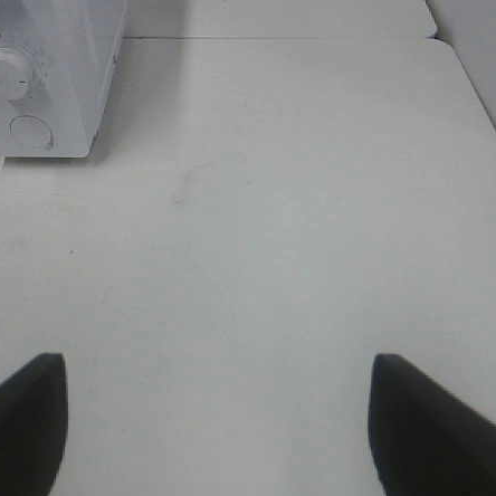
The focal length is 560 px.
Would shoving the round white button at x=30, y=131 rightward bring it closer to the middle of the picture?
Yes

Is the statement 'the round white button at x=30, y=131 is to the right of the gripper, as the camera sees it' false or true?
False

